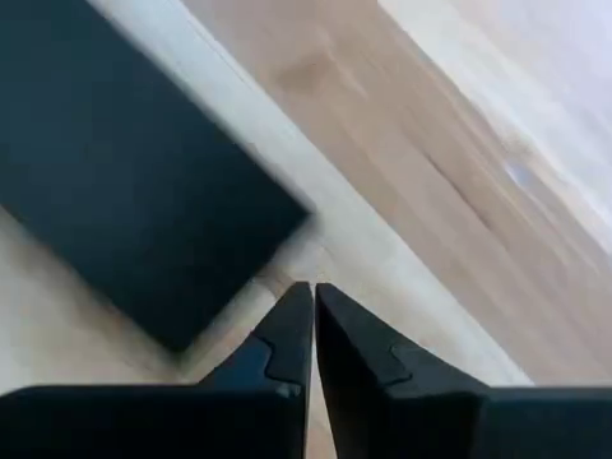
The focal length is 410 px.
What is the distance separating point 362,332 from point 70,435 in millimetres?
52

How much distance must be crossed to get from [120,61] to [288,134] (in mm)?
58

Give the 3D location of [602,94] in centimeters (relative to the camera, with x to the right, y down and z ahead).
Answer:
(8.8, -4.0, 12.9)

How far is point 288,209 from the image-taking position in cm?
13.3

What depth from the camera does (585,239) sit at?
0.436ft

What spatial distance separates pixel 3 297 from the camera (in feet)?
0.451

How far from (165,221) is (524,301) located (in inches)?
4.65

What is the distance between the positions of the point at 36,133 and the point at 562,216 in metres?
0.170

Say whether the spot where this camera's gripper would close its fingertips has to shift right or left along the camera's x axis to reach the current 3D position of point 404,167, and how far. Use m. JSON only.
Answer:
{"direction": "right", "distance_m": 0.028}

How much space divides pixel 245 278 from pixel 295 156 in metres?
0.043

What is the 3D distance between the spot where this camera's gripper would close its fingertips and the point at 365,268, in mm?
30

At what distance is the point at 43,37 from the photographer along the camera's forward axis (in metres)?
0.125

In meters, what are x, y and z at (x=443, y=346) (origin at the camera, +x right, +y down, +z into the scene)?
(0.044, 0.038, 0.137)

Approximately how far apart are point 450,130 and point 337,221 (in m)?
0.045

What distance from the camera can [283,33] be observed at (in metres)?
0.128

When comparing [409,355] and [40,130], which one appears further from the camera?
[40,130]

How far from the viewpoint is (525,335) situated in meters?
0.136

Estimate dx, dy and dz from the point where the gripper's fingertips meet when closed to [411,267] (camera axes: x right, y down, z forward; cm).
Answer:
(3.1, -0.7, 2.5)

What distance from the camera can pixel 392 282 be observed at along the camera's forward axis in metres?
0.135

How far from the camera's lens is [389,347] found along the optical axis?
0.070 meters

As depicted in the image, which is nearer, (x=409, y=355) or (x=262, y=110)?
(x=409, y=355)

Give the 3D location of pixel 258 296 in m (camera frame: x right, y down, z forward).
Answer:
(-0.016, 0.022, 0.136)

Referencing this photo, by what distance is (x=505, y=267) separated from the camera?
134 millimetres

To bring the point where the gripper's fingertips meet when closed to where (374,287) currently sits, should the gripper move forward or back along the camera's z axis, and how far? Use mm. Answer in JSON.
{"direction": "forward", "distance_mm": 26}

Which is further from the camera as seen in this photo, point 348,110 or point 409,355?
point 348,110
